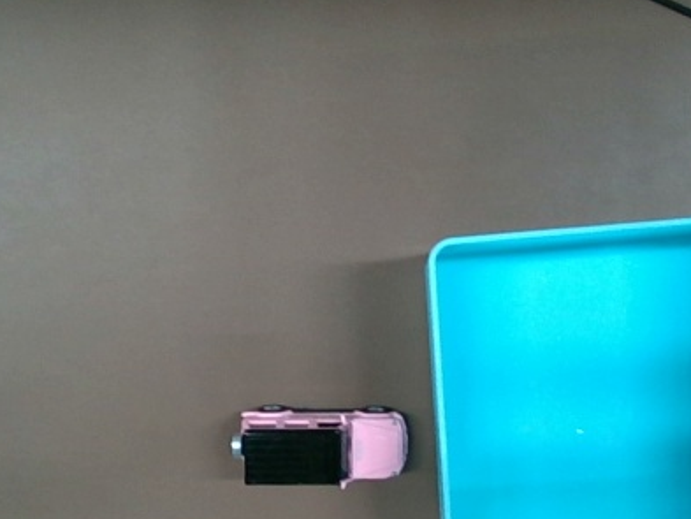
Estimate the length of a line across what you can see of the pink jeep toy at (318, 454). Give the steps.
Physical span ~ 5.4 cm
Endpoints: (318, 482), (319, 410)
Span in pixels = sqrt((319 - 318)**2 + (482 - 410)**2) = 72 px
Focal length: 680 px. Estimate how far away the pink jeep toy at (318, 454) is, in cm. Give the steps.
Distance = focal length * physical span / span in pixels = 680 * 5.4 / 72 = 51.0 cm
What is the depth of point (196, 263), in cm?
52.7
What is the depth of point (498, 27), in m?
0.497
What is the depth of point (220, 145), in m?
0.514
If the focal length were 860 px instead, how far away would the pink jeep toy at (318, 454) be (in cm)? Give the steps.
Distance = focal length * physical span / span in pixels = 860 * 5.4 / 72 = 64.5 cm
